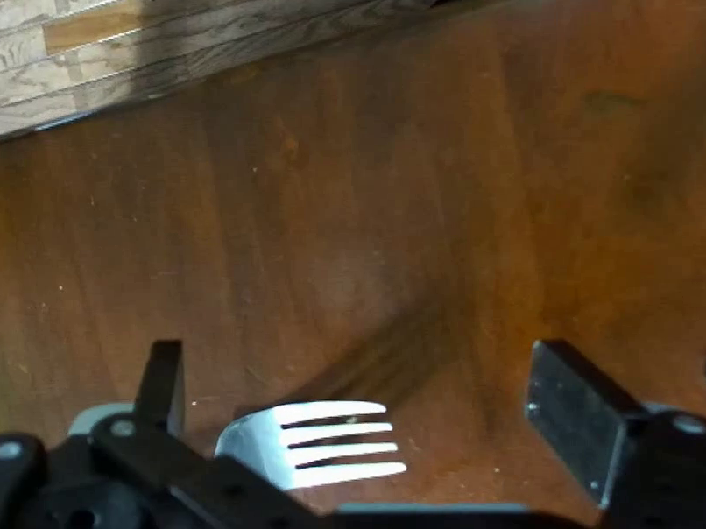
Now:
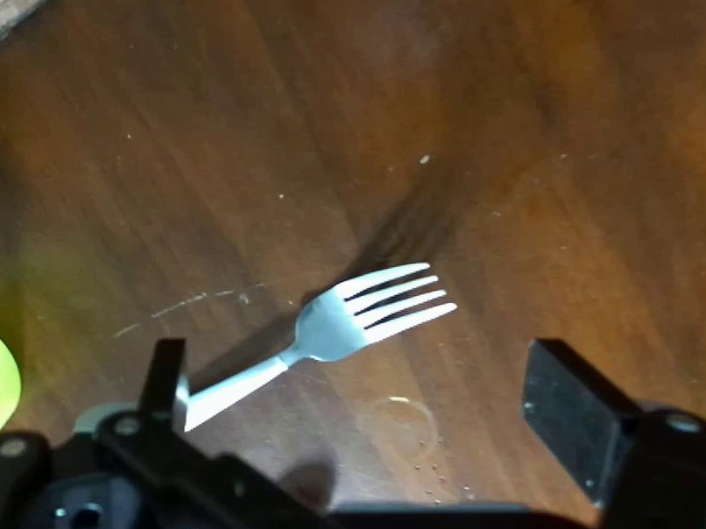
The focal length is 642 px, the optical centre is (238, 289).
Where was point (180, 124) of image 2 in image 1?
[114, 294]
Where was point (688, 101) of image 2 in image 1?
hidden
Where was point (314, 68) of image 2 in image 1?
[261, 289]
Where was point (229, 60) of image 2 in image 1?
[181, 251]
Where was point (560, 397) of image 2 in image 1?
on the gripper
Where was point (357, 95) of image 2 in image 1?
[297, 332]
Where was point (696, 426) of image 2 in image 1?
on the gripper
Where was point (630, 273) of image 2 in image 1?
out of view
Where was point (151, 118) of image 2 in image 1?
[86, 278]
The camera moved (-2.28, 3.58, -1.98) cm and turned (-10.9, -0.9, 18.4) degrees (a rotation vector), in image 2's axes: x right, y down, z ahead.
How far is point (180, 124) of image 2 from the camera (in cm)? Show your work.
Match in image 1: (114, 294)
Lens distortion: small
Without the rotation = (114, 294) rotated by (10.9, 0.9, -18.4) degrees = (111, 211)
Parallax in y = 211 − 124 = 87 px
Pixels from centre = 211 − 289 = -78 px
Depth = (focal length × move down − pixels from centre × move ahead) ÷ parallax = (642 × 3.58 − (-78) × (-1.98)) ÷ 87 = (2298.36 − 154.44) ÷ 87 = 2143.92 ÷ 87 = 24.6 cm
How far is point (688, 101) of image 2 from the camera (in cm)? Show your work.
Match in image 1: hidden, so can't triangulate
Depth ≈ 20.2 cm
